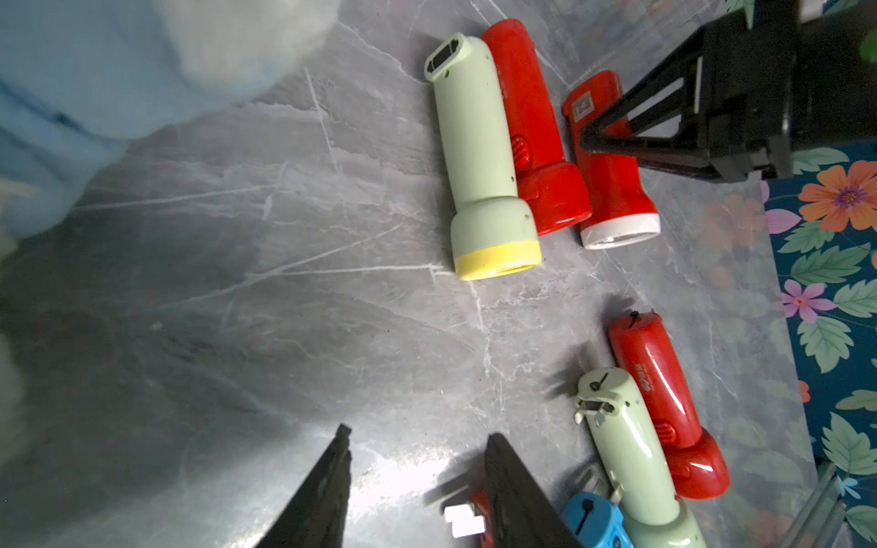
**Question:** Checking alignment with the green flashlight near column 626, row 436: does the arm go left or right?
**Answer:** right

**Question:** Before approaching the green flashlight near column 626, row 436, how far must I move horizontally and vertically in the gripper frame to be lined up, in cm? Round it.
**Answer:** 13 right; 8 down

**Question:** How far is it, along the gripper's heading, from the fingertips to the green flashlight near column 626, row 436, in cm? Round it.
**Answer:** 6

